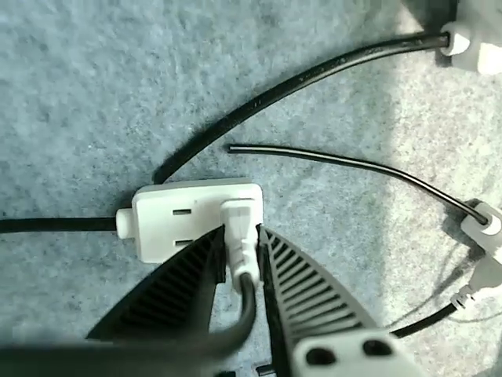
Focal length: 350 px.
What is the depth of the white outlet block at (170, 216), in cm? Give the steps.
Real span: about 6.1 cm
Opposite edges: (120, 237), (255, 183)
Span in pixels = sqrt((255 - 120)^2 + (237 - 183)^2) = 145 px
Depth = focal length * real span / span in pixels = 350 * 6.1 / 145 = 14.7 cm
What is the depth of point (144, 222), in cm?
14.0
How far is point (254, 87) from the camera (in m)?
0.136
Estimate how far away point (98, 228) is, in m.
0.148
